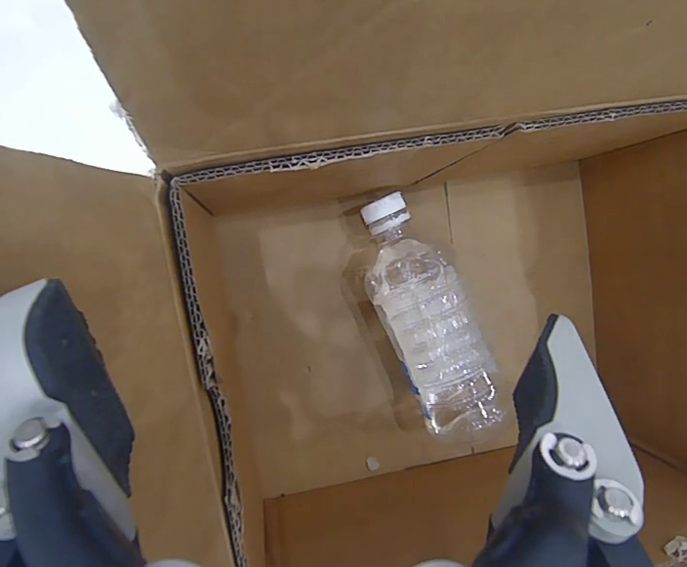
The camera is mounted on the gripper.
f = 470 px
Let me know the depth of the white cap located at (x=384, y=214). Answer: About 0.317 metres
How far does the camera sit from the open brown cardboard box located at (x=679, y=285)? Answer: About 0.307 metres
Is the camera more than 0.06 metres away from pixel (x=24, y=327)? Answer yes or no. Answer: Yes
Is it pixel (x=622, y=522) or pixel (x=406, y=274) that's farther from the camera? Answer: Pixel (x=406, y=274)
